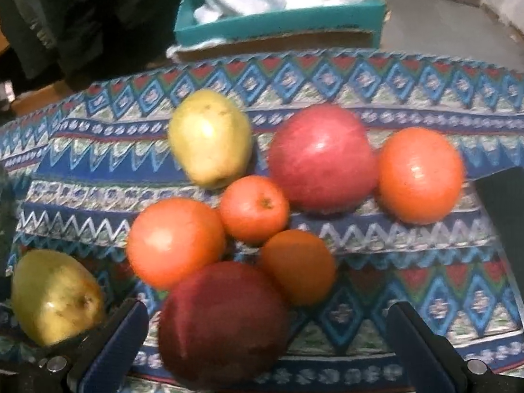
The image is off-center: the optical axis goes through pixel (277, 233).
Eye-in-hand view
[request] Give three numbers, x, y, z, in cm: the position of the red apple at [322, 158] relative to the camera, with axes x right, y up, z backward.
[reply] (3.2, 3.6, -16.1)
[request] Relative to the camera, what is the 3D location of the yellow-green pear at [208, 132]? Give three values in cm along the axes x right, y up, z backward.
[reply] (-3.8, 6.0, -18.7)
